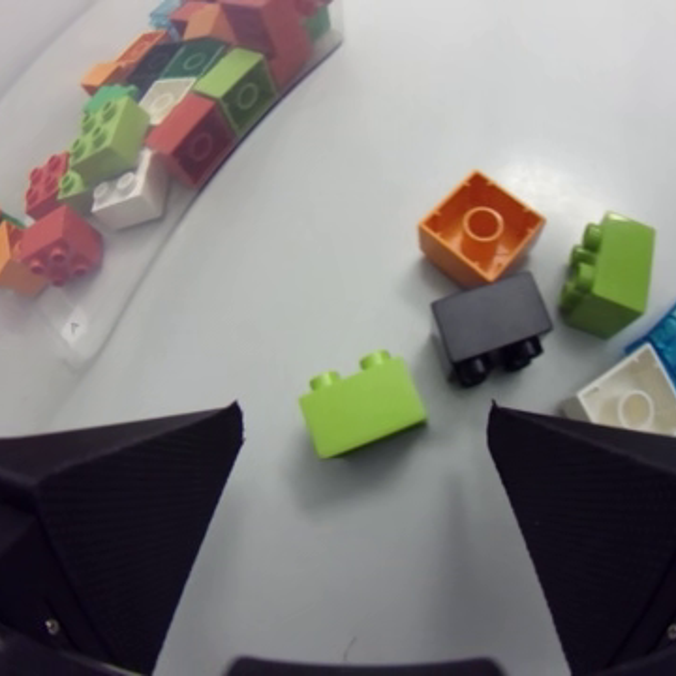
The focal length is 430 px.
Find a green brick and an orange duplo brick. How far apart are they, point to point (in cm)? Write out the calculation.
Green brick: pixel (363, 406), depth ~ 11.2 cm
Orange duplo brick: pixel (479, 231), depth ~ 14.5 cm
Gap in the image plane ~ 6.7 cm
Depth gap = 14.5 - 11.2 = 3.3 cm
Total distance = sqrt(gap in the image plane**2 + depth gap**2) = sqrt(6.7**2 + 3.3**2) = 7.5 cm
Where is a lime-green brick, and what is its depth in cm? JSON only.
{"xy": [237, 83], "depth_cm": 16.5}
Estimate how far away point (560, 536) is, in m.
0.066
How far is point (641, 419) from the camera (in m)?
0.107
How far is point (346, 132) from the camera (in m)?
0.184
